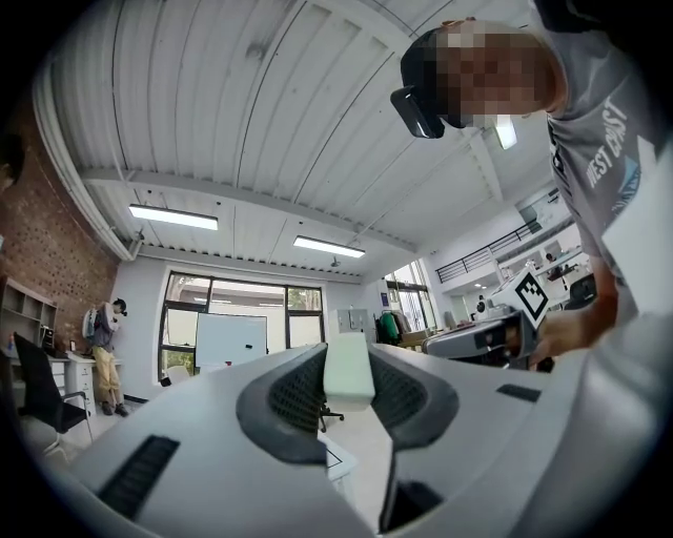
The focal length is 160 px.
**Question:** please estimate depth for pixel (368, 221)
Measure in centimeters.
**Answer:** 246.5 cm

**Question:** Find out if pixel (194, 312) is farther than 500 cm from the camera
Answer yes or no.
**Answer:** No

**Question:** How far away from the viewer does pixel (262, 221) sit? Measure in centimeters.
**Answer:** 212.8 cm

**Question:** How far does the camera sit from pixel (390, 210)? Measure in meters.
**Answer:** 2.271 m

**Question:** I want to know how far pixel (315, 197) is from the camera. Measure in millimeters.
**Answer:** 1901 mm

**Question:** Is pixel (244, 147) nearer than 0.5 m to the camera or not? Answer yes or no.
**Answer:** No

